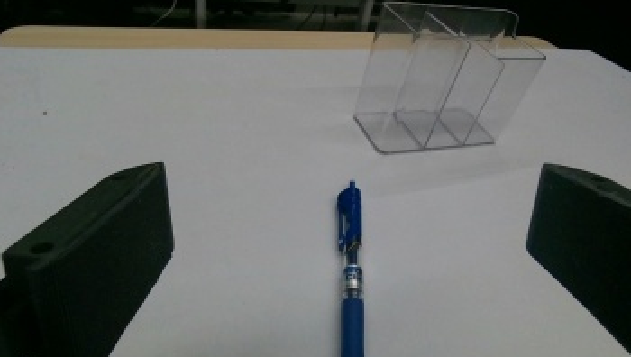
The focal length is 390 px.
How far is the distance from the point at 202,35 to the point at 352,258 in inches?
14.09

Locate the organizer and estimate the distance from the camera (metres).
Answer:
(448, 82), 0.288 metres

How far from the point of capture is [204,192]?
0.818 ft

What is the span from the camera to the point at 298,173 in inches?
10.96

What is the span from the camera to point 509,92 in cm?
31.0

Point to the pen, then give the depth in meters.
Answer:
[348, 292], 0.202 meters

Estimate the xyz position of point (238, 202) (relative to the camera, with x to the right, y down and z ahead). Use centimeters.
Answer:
(-4.8, 1.5, 24.8)

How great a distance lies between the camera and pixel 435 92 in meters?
0.293

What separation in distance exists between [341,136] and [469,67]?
0.110 meters

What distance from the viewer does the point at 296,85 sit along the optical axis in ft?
1.226

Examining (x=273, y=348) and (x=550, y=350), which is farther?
(x=550, y=350)

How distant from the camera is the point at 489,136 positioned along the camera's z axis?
1.123 ft

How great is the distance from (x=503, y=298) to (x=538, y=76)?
1.302ft

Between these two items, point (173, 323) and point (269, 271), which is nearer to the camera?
point (173, 323)

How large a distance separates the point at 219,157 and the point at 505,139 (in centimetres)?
26.7

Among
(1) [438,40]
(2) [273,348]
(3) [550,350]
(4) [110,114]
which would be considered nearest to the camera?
(2) [273,348]

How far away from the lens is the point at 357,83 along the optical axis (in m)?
0.398

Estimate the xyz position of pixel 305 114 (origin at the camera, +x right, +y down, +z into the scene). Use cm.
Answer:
(-0.8, -5.5, 33.8)

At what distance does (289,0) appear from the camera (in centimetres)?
149.4
